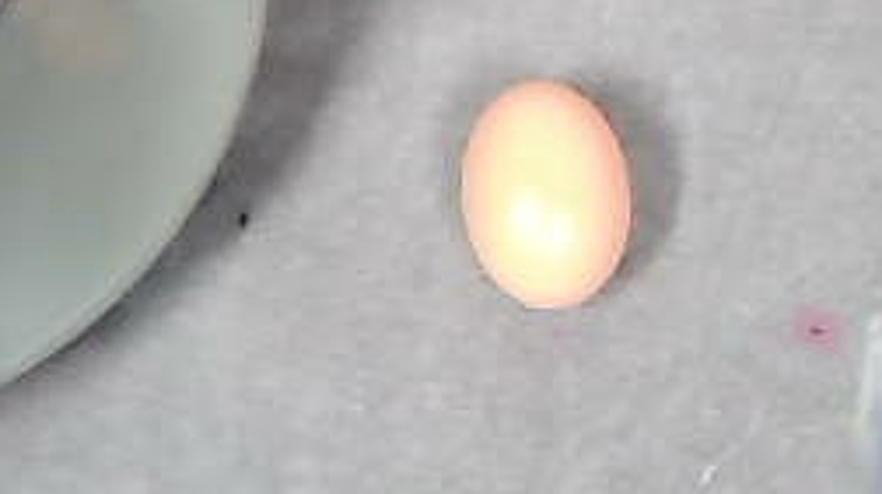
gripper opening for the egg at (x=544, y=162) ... 4.1 cm
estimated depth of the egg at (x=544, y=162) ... 38.9 cm
